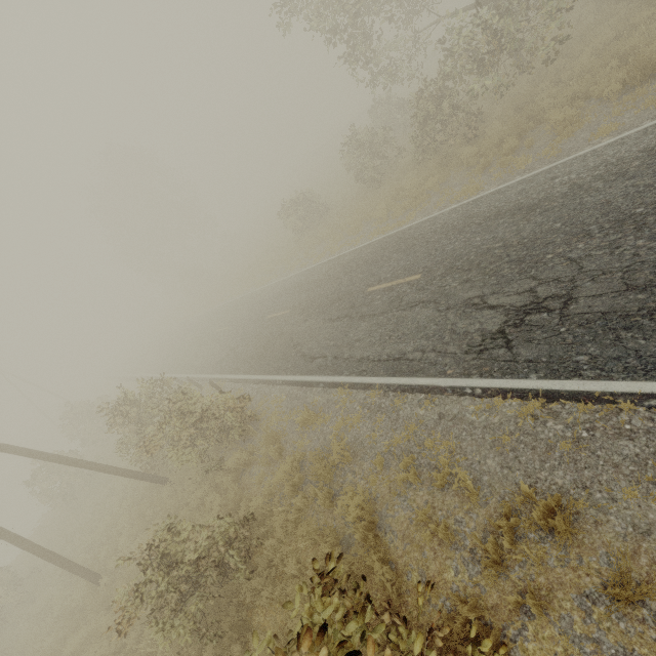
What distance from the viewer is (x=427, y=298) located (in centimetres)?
900

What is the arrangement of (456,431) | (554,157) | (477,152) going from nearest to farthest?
1. (456,431)
2. (554,157)
3. (477,152)

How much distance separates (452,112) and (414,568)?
15848 millimetres

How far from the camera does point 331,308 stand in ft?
41.8

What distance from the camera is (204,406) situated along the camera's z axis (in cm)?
1009

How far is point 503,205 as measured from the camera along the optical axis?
9.52 metres

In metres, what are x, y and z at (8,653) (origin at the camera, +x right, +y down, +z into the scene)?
(-12.02, 12.26, 12.35)

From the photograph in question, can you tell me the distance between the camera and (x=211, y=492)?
404 inches

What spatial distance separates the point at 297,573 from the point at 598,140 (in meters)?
12.8

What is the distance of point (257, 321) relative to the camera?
18.0 metres

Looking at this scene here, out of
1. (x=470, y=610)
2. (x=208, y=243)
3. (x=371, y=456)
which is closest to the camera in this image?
(x=470, y=610)

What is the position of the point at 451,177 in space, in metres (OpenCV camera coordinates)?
(5.19, -6.31, 13.79)

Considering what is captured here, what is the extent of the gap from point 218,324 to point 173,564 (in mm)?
18317

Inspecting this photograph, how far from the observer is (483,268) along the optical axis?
827 centimetres

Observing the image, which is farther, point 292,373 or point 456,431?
point 292,373

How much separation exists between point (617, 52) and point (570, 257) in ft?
31.2

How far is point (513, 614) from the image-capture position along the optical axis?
13.5 ft

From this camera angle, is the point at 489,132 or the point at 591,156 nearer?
the point at 591,156

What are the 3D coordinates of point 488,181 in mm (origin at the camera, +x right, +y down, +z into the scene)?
(5613, -5111, 11477)

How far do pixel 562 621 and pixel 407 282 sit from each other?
8.04 metres

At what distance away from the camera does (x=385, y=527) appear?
5.95m

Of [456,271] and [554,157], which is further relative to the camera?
[554,157]
